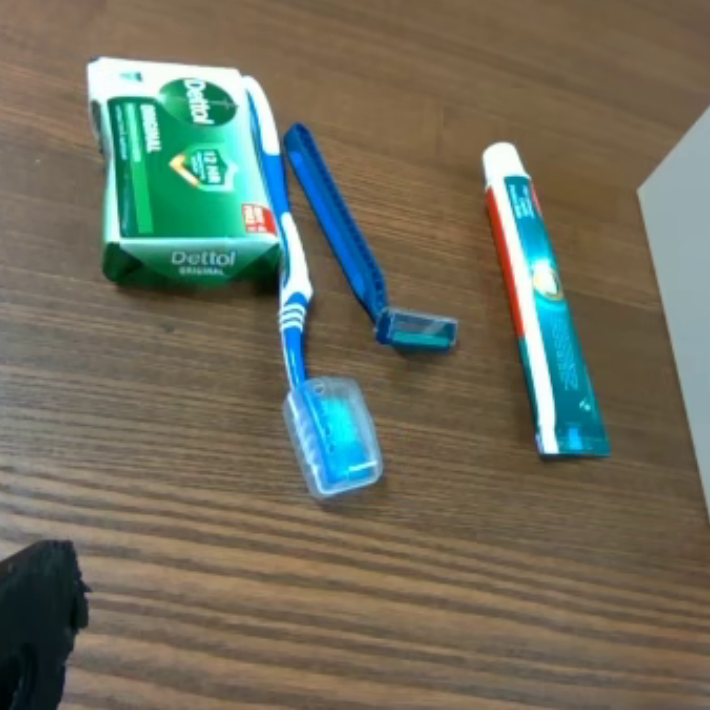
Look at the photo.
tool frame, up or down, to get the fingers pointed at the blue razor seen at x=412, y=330 down
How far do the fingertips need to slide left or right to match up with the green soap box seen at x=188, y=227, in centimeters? left 7.0 cm
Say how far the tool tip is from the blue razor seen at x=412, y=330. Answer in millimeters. around 154 mm
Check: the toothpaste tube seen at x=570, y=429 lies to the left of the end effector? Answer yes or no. no
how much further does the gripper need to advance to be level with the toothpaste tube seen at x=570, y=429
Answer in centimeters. around 13.6 cm
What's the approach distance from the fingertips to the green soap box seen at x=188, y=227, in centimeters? around 13.7 cm
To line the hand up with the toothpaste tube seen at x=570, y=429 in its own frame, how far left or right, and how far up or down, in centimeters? right 5.8 cm and down 6.8 cm
